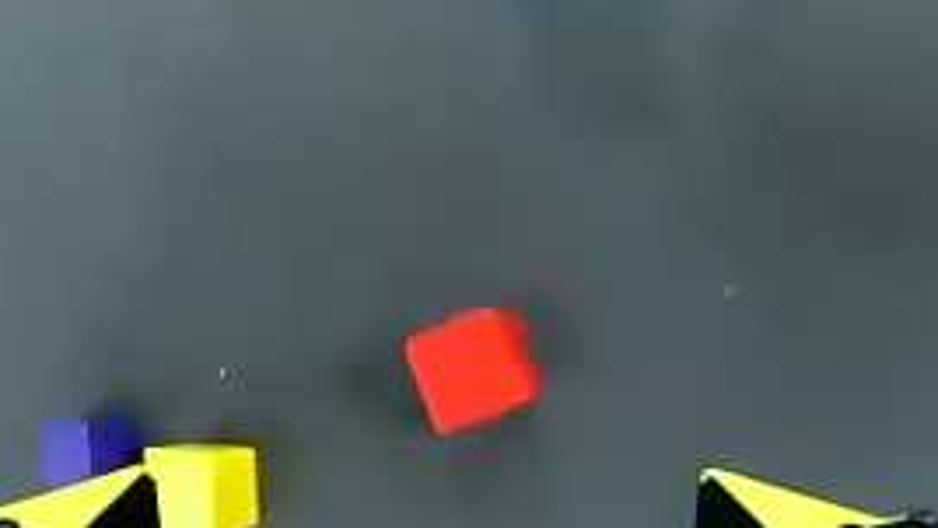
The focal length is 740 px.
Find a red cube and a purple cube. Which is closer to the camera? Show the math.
Red cube: pixel (470, 361), depth ≈ 21.6 cm
Purple cube: pixel (82, 449), depth ≈ 25.4 cm
Comparison: 21.6 < 25.4
Answer: red cube
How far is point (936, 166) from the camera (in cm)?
20.6
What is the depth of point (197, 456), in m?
0.240
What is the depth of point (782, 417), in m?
0.208
